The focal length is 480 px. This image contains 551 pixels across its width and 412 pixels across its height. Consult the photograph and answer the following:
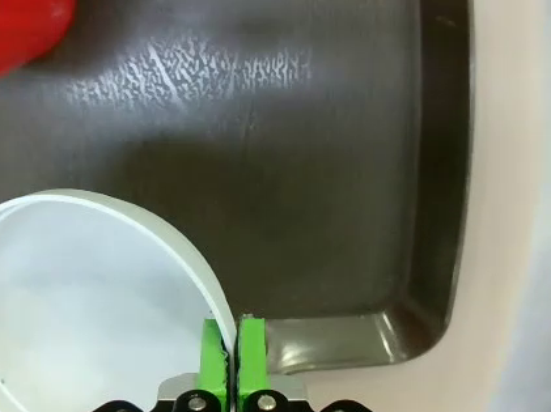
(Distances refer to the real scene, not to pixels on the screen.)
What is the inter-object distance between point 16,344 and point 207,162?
5.00 inches

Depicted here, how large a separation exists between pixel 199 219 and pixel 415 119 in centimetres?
12.4

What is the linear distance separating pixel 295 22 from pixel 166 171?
3.89 inches

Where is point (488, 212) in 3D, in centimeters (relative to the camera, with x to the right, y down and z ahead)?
(12.5, 0.3, 25.9)

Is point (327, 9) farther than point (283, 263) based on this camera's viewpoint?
No

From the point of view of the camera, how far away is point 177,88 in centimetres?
22.5

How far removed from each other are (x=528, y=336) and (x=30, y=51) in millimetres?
1522

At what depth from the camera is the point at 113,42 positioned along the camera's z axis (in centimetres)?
21.5

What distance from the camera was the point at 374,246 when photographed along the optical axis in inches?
10.16

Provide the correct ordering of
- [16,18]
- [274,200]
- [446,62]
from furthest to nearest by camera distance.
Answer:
[274,200] > [446,62] > [16,18]

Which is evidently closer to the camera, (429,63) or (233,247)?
(429,63)

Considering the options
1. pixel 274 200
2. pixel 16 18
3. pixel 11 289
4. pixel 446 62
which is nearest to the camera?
pixel 16 18

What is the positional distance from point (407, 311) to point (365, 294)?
28 millimetres

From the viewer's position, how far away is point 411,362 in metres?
0.289

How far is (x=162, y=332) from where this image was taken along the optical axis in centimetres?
16.7

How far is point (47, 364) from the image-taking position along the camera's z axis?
17.7cm

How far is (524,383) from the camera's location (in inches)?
54.41

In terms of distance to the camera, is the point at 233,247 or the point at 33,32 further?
the point at 233,247

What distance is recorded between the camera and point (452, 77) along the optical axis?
8.56 inches

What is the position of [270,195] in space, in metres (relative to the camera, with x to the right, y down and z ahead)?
(-0.003, -0.005, 0.245)

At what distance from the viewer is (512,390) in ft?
4.546

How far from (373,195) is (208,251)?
0.093m

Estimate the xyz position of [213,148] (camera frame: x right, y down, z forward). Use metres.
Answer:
(-0.031, -0.029, 0.236)
